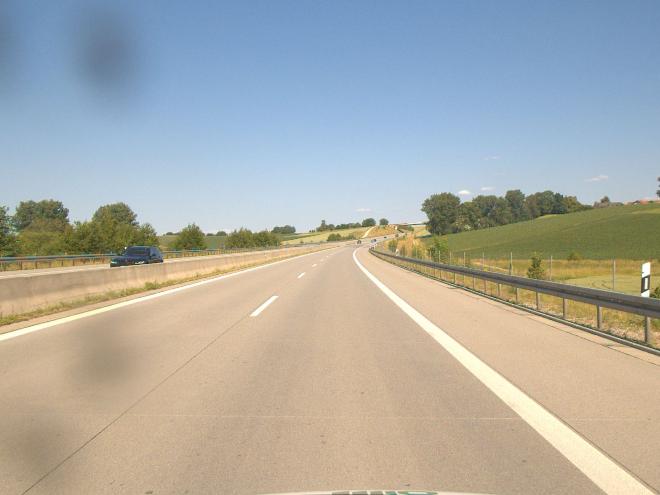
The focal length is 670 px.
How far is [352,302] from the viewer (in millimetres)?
18376

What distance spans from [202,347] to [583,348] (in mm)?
5885

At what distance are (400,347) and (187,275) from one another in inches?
806

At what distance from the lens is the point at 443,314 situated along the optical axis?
1523 cm

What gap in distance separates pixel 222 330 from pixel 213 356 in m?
2.82

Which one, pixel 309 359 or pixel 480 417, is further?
pixel 309 359

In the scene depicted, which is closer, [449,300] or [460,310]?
[460,310]

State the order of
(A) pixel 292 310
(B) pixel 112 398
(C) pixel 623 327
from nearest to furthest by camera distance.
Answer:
(B) pixel 112 398 → (C) pixel 623 327 → (A) pixel 292 310

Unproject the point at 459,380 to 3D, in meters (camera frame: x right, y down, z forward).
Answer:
(1.51, 1.49, 7.74)

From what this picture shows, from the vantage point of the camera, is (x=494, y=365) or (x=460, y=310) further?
(x=460, y=310)

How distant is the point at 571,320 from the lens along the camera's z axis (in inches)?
557

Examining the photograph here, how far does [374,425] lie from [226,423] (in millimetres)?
1294

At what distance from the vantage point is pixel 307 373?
8206 millimetres

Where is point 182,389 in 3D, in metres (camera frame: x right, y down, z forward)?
(-1.59, 1.46, 7.26)

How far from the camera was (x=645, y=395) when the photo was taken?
22.9ft

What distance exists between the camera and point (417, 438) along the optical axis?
5301 millimetres

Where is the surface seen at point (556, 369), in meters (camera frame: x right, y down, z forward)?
(2.91, 1.49, 8.47)

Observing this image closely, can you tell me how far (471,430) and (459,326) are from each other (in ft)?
24.9

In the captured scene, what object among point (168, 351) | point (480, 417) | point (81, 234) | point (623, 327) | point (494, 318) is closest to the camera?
point (480, 417)

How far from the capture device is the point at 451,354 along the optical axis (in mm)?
9565

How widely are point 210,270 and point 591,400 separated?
29.4 metres

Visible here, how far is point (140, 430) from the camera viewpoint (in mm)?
5608

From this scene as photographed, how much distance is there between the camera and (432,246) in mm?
75370
